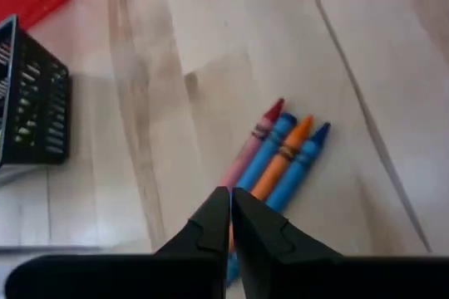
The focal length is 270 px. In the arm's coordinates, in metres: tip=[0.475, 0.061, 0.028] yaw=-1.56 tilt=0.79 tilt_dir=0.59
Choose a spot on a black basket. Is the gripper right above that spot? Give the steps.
Black basket: pixel (12, 82)
Where the gripper would land: (257, 204)
Gap right in the picture ≈ -0.141 m
Gap up in the picture ≈ 0.082 m
Picture right, in the arm's axes = (cos(yaw), sin(yaw)) = (cos(-1.56), sin(-1.56)) = (0.011, -1.000)
Picture up, in the arm's axes = (-sin(yaw), cos(yaw)) = (1.000, 0.011)
Move = gap right × picture right + gap up × picture up = -0.141 × (0.011, -1.000) + 0.082 × (1.000, 0.011) = (0.080, 0.142) m
New position = tip + move = (0.475, 0.061) + (0.080, 0.142) = (0.555, 0.203) m
Length of the move = √(0.080² + 0.142²) = 0.163 m
Lined up (within 0.02 m)? 0.163 ≥ 0.02, so no
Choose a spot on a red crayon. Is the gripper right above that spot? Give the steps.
Red crayon: pixel (262, 129)
Where the gripper would land: (257, 204)
Gap right in the picture ≈ 0.008 m
Gap up in the picture ≈ 0.036 m
Picture right, in the arm's axes = (cos(yaw), sin(yaw)) = (cos(-1.56), sin(-1.56)) = (0.011, -1.000)
Picture up, in the arm's axes = (-sin(yaw), cos(yaw)) = (1.000, 0.011)
Move = gap right × picture right + gap up × picture up = 0.008 × (0.011, -1.000) + 0.036 × (1.000, 0.011) = (0.036, -0.008) m
New position = tip + move = (0.475, 0.061) + (0.036, -0.008) = (0.511, 0.053) m
Length of the move = √(0.036² + (-0.008)²) = 0.037 m
Lined up (within 0.02 m)? 0.037 ≥ 0.02, so no
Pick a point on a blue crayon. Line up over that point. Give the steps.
Blue crayon: pixel (285, 123)
Where the gripper would land: (257, 204)
Gap right in the picture ≈ 0.019 m
Gap up in the picture ≈ 0.037 m
Picture right, in the arm's axes = (cos(yaw), sin(yaw)) = (cos(-1.56), sin(-1.56)) = (0.011, -1.000)
Picture up, in the arm's axes = (-sin(yaw), cos(yaw)) = (1.000, 0.011)
Move = gap right × picture right + gap up × picture up = 0.019 × (0.011, -1.000) + 0.037 × (1.000, 0.011) = (0.037, -0.019) m
New position = tip + move = (0.475, 0.061) + (0.037, -0.019) = (0.512, 0.042) m
Length of the move = √(0.037² + (-0.019)²) = 0.042 m
Already lined up (within 0.02 m)? 0.042 ≥ 0.02, so no
